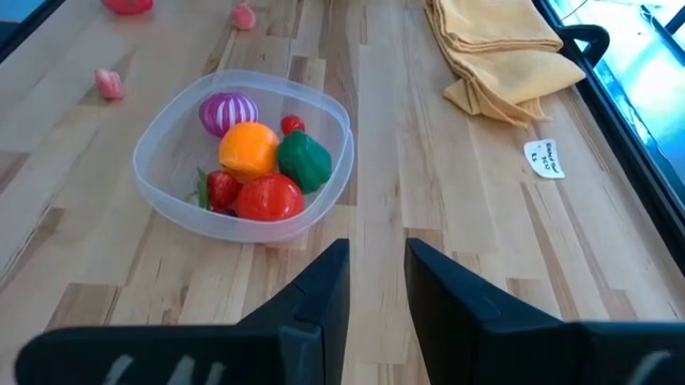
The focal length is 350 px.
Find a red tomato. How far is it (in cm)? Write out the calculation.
Location: (270, 202)
Endpoints: (238, 197), (303, 197)
Size in pixels = 303 - 238 = 65 px
Actual size ≈ 5.3 cm
Depth = focal length × actual size / size in pixels = 350 × 5.3 / 65 = 28.5 cm
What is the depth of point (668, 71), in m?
2.77
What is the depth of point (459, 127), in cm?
41.4
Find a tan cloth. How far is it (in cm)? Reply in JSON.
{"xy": [498, 41], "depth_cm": 50.9}
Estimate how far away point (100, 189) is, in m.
0.31
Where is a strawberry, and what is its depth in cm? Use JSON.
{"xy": [225, 186], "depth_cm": 29.4}
